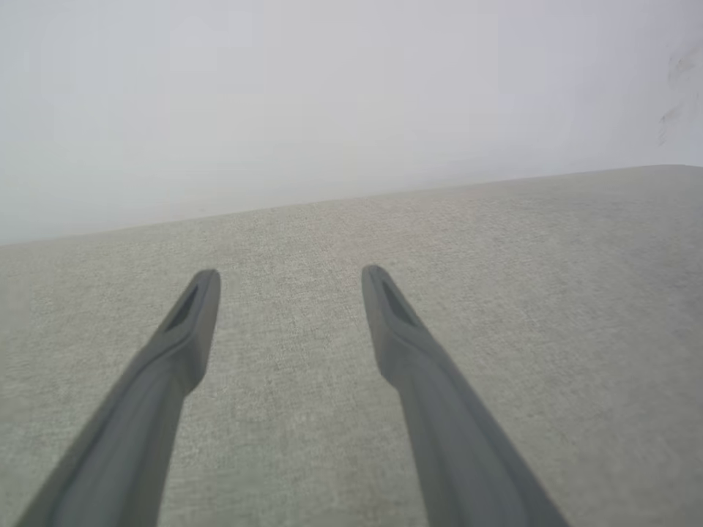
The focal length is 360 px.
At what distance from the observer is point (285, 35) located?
0.419 meters

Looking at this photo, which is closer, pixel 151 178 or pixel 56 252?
pixel 56 252

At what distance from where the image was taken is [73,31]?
0.350 m

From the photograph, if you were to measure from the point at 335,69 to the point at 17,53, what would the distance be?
1.220 feet

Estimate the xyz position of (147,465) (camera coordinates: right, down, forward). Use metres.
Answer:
(-0.036, 0.036, 0.059)

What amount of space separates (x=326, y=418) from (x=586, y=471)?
0.352 ft

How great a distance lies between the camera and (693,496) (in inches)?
5.81

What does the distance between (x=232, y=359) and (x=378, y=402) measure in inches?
3.11

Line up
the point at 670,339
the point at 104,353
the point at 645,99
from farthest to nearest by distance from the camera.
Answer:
the point at 645,99 → the point at 670,339 → the point at 104,353

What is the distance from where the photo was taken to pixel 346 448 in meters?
0.154

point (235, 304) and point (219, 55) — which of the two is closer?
point (235, 304)

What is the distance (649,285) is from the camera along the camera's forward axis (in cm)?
25.2

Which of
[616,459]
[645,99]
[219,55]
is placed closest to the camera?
[616,459]

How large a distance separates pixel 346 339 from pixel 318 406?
43 millimetres

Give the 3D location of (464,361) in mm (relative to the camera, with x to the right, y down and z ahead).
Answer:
(58, 51, 194)

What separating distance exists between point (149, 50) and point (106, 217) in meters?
0.230

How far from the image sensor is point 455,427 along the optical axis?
65mm

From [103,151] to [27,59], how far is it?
124 millimetres

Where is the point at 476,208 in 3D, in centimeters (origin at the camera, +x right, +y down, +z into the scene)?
(12.0, -5.4, 35.9)

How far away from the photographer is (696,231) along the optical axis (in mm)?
321

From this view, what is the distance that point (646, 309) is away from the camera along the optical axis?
9.18 inches

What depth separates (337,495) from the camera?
139 millimetres

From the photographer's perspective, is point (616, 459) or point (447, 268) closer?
point (616, 459)
